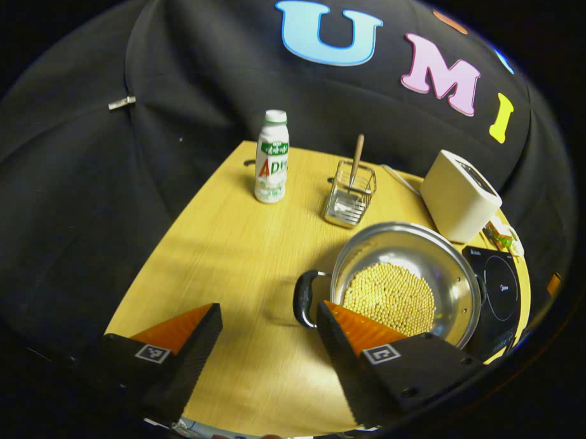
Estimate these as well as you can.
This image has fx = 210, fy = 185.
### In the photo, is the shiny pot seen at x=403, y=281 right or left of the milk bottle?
right

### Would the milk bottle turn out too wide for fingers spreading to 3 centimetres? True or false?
true

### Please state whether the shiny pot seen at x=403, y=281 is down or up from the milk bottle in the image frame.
down

